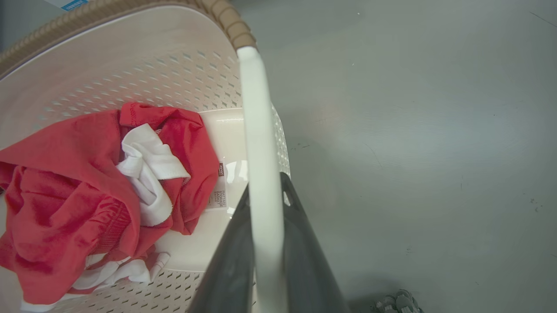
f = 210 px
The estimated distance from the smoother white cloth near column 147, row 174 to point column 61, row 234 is 8 cm.
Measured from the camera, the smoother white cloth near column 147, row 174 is 19 cm away.
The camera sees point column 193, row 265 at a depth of 25 cm.
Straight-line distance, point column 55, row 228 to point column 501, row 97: 55 cm.
